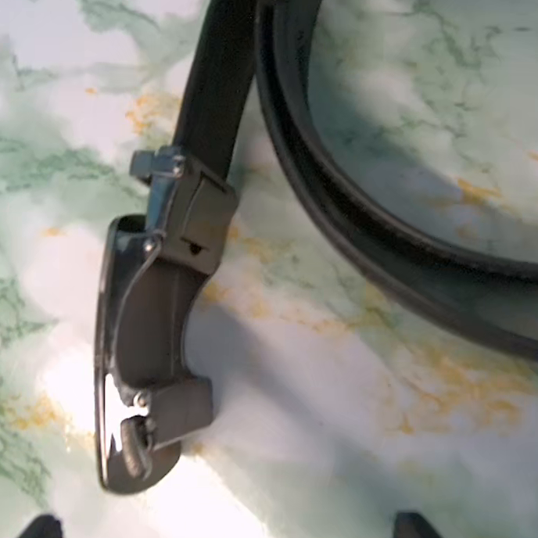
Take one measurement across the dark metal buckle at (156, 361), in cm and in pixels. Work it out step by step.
True size ≈ 8.7 cm
Opposite edges: (143, 489), (178, 148)
Apparent size = sqrt((178 - 143)^2 + (489 - 148)^2) = 343 px
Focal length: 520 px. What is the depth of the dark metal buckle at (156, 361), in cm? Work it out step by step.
Depth = focal length * true size / apparent size = 520 * 8.7 / 343 = 13.2 cm
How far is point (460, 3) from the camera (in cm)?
15.8
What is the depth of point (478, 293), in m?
0.145
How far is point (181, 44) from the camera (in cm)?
18.5
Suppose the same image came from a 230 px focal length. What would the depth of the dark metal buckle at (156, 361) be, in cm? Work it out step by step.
Depth = focal length * true size / apparent size = 230 * 8.7 / 343 = 5.8 cm
